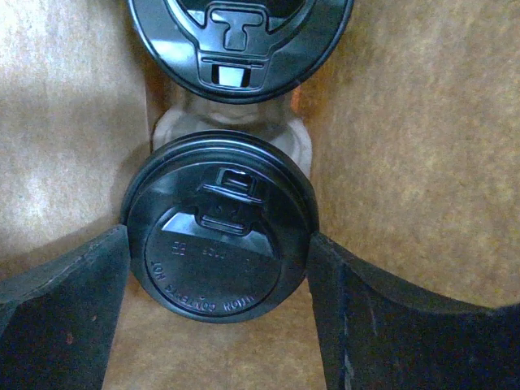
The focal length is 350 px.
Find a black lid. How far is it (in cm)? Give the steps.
Pixel: (238, 49)
Edge pixels: (150, 52), (330, 52)
Apparent size = 330 - 150 = 180 px
True size ≈ 6.8 cm
Depth = focal length · true size / apparent size = 350 · 6.8 / 180 = 13.2 cm
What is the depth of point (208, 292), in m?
0.15
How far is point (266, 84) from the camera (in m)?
0.14
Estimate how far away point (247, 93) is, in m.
0.14
